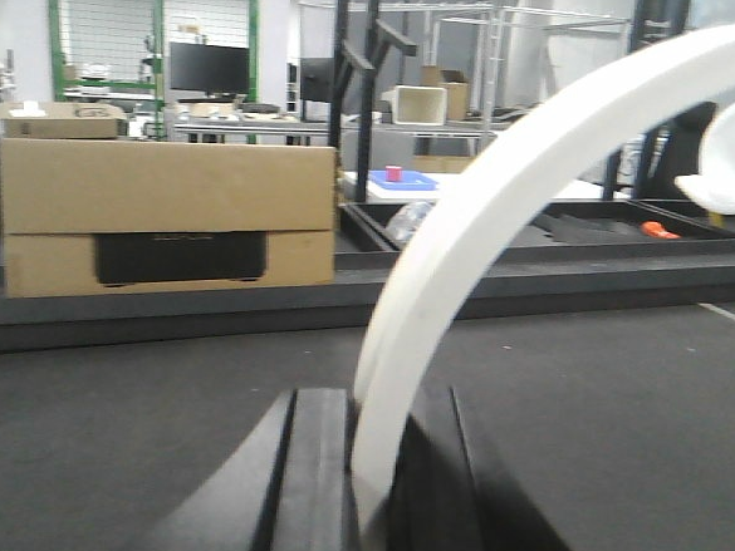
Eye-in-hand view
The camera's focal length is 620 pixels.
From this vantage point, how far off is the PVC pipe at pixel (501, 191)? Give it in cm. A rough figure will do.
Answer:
9 cm or so.
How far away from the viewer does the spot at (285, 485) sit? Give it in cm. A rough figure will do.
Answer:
Estimated at 8 cm.
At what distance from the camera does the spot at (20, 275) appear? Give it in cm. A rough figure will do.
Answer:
I'd estimate 89 cm.
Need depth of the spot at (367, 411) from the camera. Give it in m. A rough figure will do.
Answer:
Depth: 0.09 m.
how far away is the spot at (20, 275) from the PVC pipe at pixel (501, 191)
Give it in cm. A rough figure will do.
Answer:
~95 cm
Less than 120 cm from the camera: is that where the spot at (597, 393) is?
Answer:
Yes.
